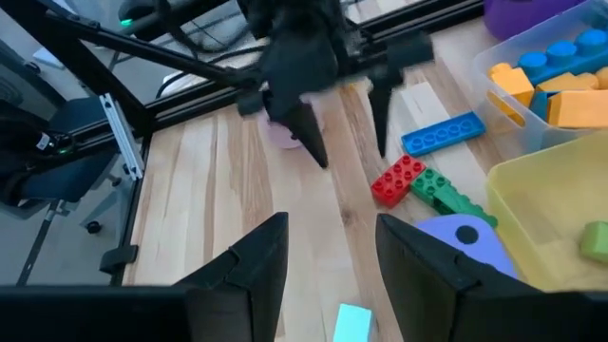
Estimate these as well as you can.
From the camera's view, compared with the blue block at <463, 127>, is the green block at <594, 241> right or left? Return JSON. Answer: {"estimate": "right"}
Relative to the small yellow block at <577, 107>, is the blue block at <463, 127> on the left or the right in the image? Return JSON. Answer: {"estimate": "left"}
In image coordinates, must the green block at <594, 241> move up or down to reach the blue block at <463, 127>? Return JSON. Answer: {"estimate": "up"}
